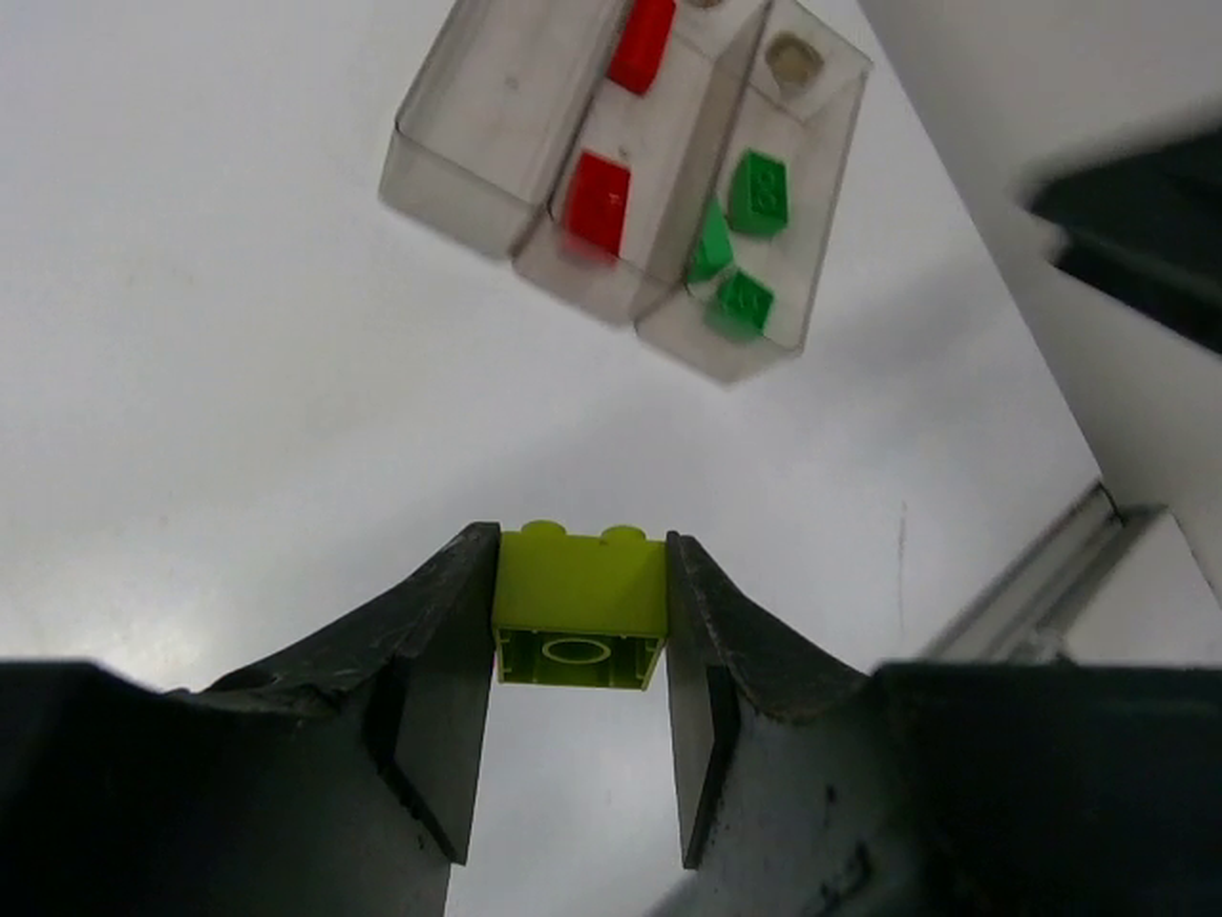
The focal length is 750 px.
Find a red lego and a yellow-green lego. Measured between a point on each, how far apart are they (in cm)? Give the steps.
Red lego: pixel (596, 205), depth ≈ 41.6 cm
Yellow-green lego: pixel (596, 602), depth ≈ 10.3 cm
Difference across the image ≈ 16.3 cm
Depth difference = 41.6 - 10.3 = 31.3 cm
Straight-line distance = √(difference across the image² + depth difference²) = √(16.3² + 31.3²) = 35.3 cm
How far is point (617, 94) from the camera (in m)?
0.471
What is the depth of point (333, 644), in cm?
8.4
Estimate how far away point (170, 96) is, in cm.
35.4
